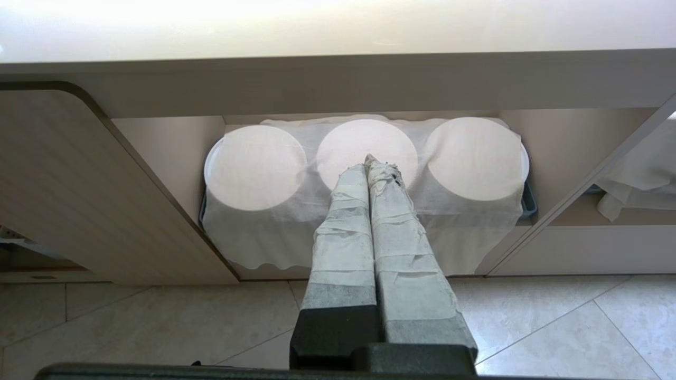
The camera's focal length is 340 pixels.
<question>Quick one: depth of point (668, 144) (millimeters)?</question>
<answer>~657 millimeters</answer>
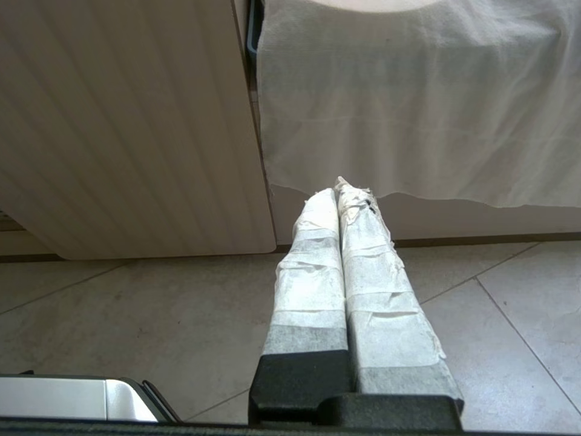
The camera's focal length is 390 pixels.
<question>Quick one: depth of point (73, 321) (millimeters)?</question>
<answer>~732 millimeters</answer>
